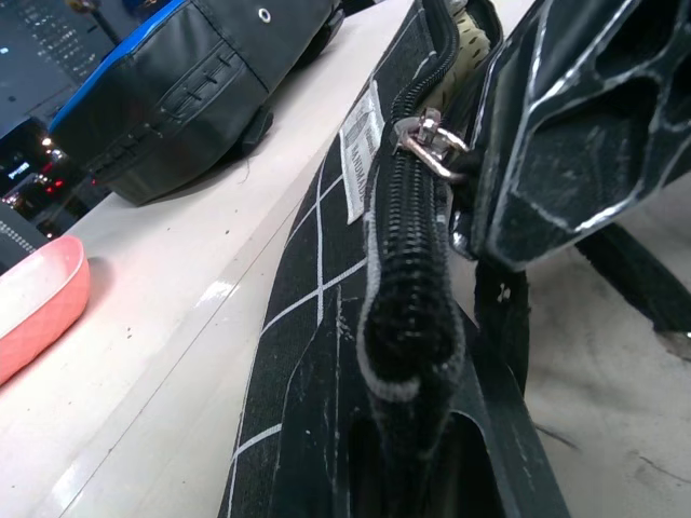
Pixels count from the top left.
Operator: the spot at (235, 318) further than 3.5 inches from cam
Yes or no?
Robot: Yes.
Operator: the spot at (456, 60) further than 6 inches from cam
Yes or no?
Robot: No.
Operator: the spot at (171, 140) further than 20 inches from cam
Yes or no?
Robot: No.
